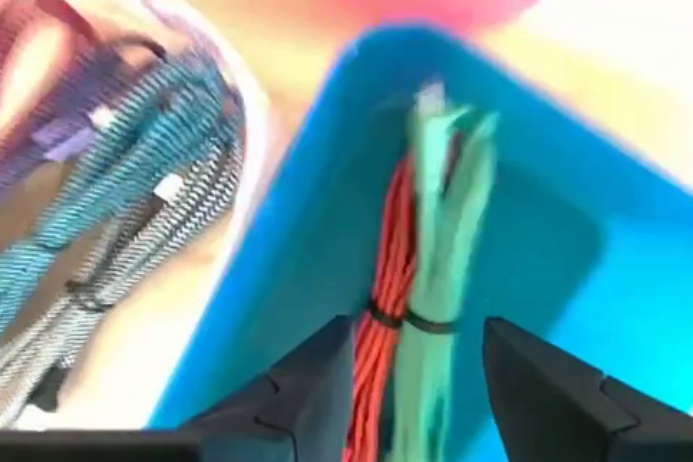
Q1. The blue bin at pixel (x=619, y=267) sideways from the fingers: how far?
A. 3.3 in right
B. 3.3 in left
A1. A

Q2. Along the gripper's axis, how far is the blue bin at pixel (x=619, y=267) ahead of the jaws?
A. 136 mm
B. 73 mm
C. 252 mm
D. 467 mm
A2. B

